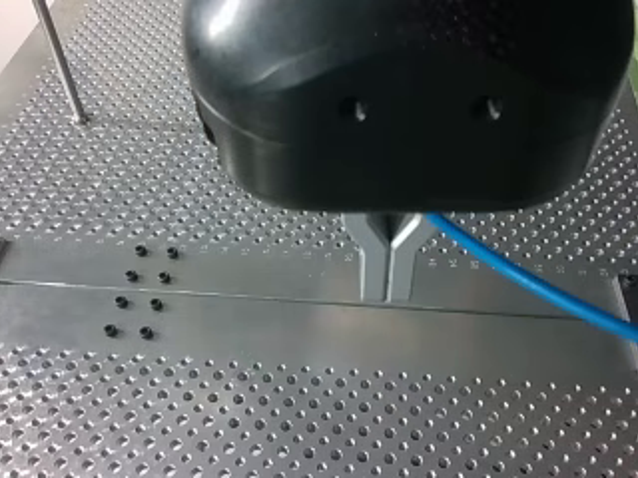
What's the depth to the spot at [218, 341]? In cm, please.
around 51.5 centimetres
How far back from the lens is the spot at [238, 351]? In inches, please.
around 20.0 inches
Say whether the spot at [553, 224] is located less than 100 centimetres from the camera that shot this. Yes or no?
yes
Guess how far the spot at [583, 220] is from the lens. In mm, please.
around 607 millimetres
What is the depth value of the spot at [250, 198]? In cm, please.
around 63.7 centimetres
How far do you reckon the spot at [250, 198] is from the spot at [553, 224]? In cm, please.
around 31.1 centimetres
